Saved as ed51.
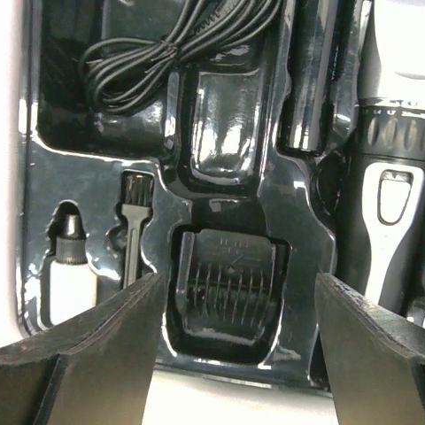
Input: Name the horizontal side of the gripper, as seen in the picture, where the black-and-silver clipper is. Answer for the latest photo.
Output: Right.
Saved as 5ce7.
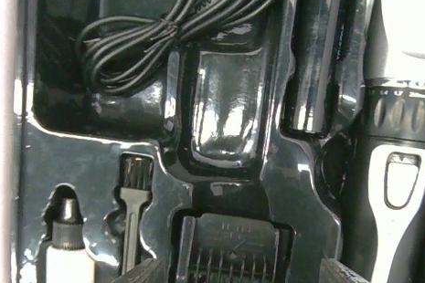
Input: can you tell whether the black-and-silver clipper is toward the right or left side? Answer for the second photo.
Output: Right.
